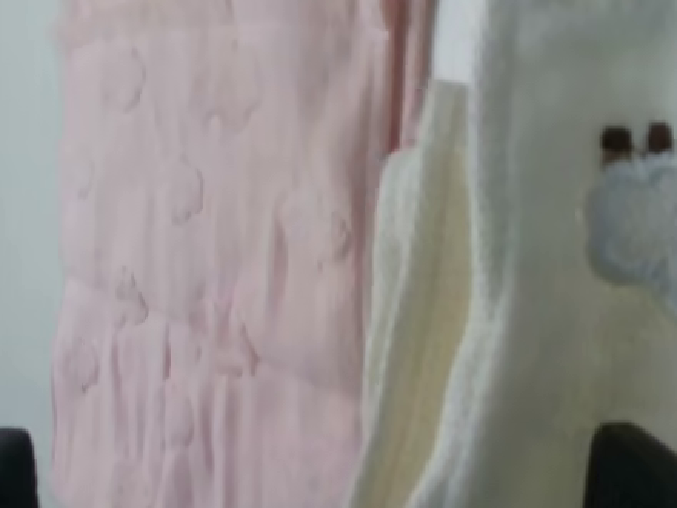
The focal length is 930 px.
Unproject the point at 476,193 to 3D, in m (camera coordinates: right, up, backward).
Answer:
(0.020, 0.009, -0.139)

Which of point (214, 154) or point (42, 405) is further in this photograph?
point (42, 405)

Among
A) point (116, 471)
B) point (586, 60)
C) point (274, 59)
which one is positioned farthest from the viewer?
point (116, 471)

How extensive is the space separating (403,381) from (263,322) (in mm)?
127

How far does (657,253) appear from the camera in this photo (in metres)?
0.133

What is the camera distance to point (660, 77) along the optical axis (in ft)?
0.432

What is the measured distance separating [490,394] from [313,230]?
0.125m

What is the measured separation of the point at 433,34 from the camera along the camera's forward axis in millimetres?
222

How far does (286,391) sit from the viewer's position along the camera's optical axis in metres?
0.277

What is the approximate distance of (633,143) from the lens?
13.4 cm

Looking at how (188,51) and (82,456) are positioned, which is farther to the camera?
(82,456)

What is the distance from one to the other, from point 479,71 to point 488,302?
0.112 ft

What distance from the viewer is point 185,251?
0.322 meters

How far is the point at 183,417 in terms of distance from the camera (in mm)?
333

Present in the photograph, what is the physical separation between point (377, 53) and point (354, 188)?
3.5cm

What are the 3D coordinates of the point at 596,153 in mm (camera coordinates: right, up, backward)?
(36, 14, -135)

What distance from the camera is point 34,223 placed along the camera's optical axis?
45.6 centimetres

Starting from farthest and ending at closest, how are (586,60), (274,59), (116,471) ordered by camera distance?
(116,471) > (274,59) > (586,60)

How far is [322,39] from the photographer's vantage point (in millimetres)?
250

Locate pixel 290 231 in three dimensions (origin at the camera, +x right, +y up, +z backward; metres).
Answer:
(-0.014, 0.006, -0.266)

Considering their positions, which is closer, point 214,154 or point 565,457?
point 565,457

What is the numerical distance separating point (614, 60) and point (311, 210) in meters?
0.132

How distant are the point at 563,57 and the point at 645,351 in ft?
0.141
